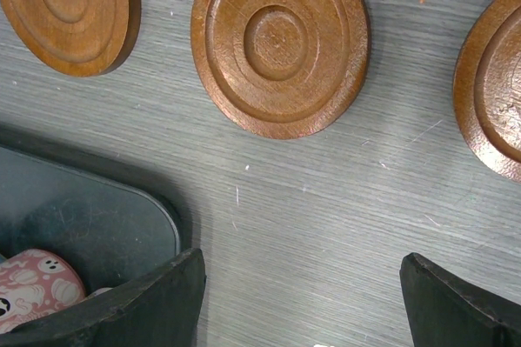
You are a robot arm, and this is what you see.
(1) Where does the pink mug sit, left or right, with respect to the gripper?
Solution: left
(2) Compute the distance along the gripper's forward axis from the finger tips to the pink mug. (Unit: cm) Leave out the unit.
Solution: 8.2
